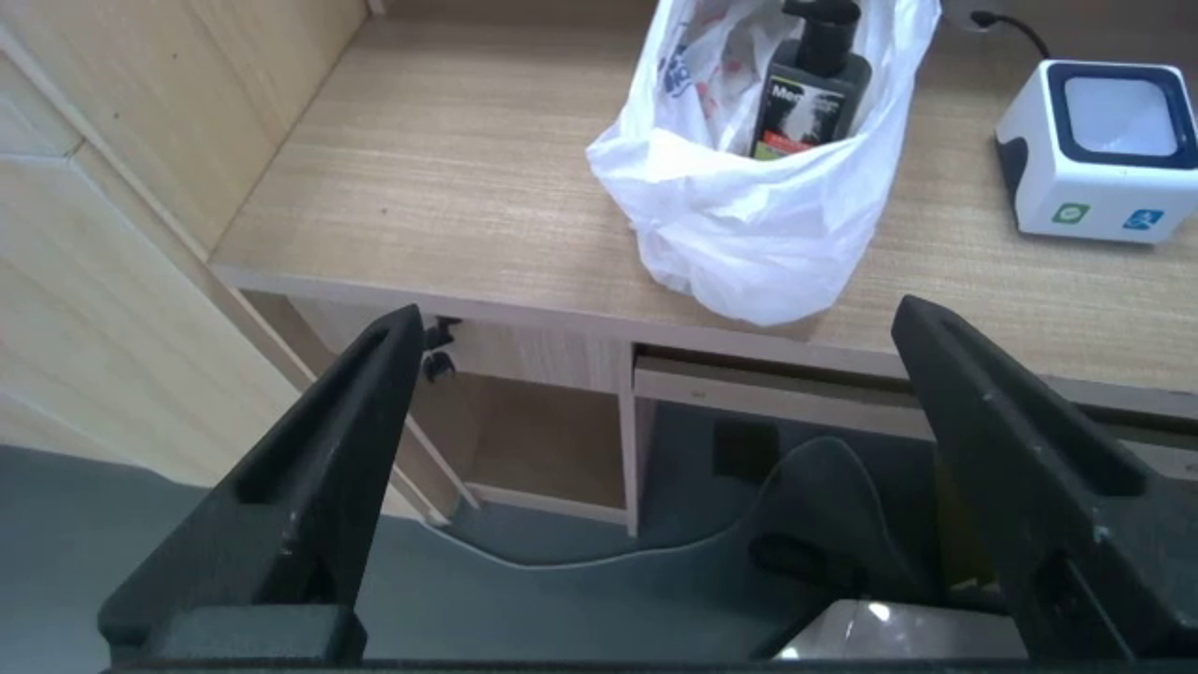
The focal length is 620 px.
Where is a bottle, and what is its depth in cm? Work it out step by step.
Position in the image: (817, 75)
Edges: (767, 70), (862, 94)
Span in pixels = sqrt((862 - 767)**2 + (94 - 70)**2) = 98 px
Real span ~ 5.7 cm
Distance from the camera = focal length * real span / span in pixels = 620 * 5.7 / 98 = 36.1 cm
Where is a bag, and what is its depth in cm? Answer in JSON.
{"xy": [755, 227], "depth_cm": 30.3}
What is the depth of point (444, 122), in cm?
48.9
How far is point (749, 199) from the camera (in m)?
0.29
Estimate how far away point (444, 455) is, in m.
0.81
